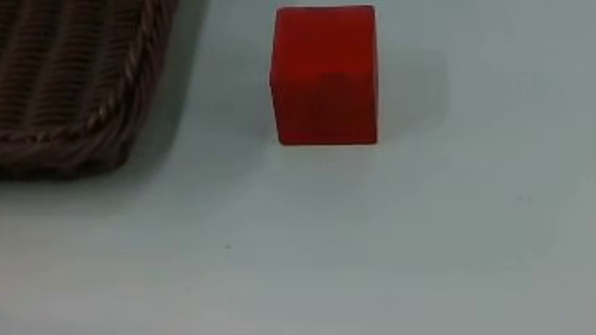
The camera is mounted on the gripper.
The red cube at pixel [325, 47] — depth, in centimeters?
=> ~49.3 centimeters
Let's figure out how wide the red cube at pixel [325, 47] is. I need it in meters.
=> ~0.049 meters
